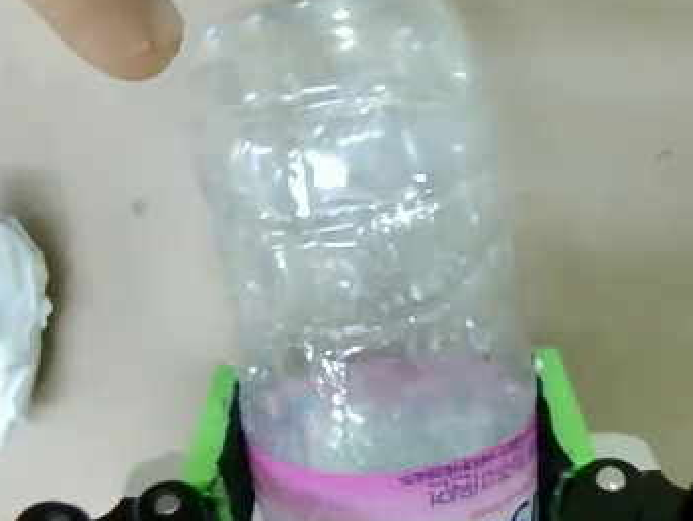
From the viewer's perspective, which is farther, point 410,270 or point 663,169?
point 663,169

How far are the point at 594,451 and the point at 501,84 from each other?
0.075 metres

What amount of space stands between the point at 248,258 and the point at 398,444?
40mm

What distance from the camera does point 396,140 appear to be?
11.4cm

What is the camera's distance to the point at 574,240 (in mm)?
150

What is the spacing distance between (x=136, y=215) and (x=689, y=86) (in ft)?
0.411

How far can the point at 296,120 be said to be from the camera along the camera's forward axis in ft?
0.383

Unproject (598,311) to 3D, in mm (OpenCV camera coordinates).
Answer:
(53, 11, 152)

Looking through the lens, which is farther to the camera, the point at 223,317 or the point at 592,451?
the point at 223,317

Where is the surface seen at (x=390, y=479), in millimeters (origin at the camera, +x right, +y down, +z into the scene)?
(7, 36, 117)

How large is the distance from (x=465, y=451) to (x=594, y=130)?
0.071 metres

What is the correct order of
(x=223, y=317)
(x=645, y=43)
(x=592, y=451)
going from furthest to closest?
1. (x=223, y=317)
2. (x=645, y=43)
3. (x=592, y=451)

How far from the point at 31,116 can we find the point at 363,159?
3.87 inches

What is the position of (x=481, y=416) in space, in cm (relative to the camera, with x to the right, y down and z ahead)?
(2.2, 2.6, 11.9)

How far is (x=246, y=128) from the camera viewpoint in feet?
0.395

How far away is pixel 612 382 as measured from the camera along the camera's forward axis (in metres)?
0.154

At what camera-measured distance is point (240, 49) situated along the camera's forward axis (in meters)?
0.122

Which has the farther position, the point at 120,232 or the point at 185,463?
the point at 120,232

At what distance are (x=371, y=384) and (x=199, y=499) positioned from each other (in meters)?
0.033

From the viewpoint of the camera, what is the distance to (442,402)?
11.8cm

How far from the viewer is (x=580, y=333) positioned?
0.153 metres

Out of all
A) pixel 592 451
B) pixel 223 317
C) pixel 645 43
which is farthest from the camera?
pixel 223 317

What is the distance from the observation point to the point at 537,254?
152mm
